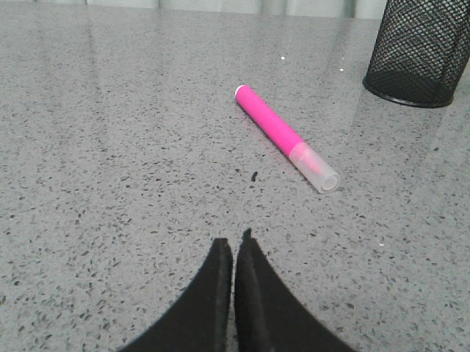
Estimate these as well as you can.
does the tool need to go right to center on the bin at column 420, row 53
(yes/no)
Yes
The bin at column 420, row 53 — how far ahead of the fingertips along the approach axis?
8.6in
